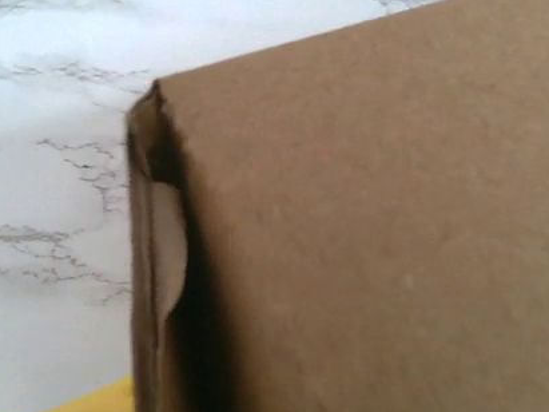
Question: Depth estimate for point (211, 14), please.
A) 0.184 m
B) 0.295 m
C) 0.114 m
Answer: B) 0.295 m

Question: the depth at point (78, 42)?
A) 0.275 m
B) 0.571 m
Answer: A) 0.275 m

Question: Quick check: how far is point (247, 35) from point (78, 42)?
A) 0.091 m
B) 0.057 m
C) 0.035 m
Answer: A) 0.091 m

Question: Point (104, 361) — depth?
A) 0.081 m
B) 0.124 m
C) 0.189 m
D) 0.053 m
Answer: C) 0.189 m

